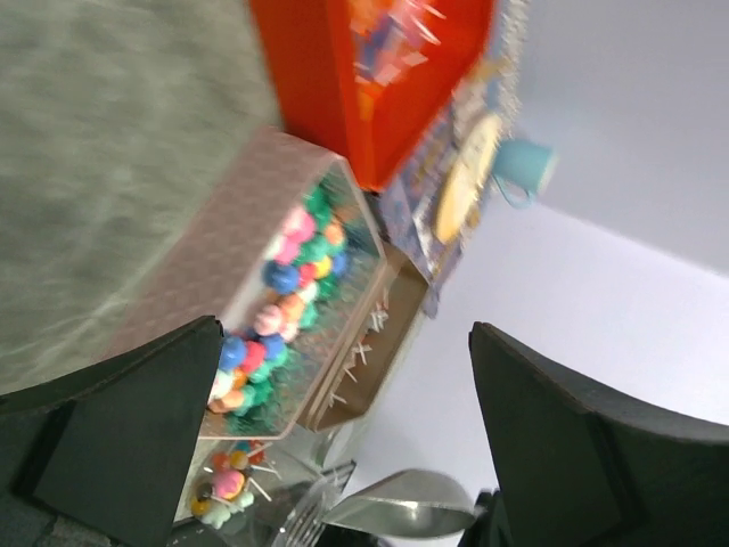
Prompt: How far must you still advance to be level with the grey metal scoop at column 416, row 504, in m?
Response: 0.009 metres

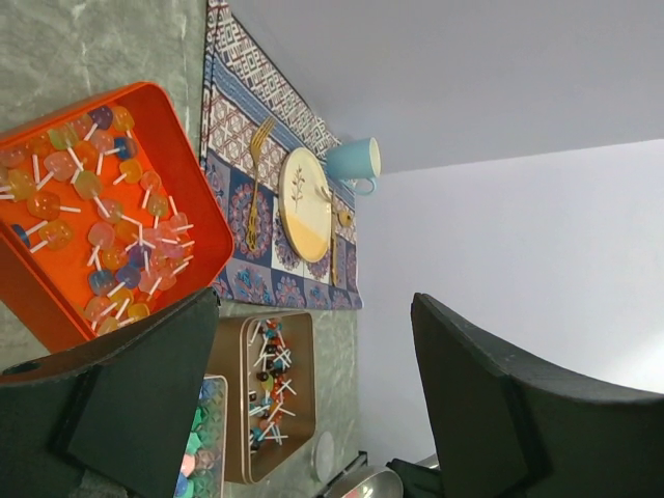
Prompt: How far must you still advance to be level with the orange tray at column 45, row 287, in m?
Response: 0.059 metres

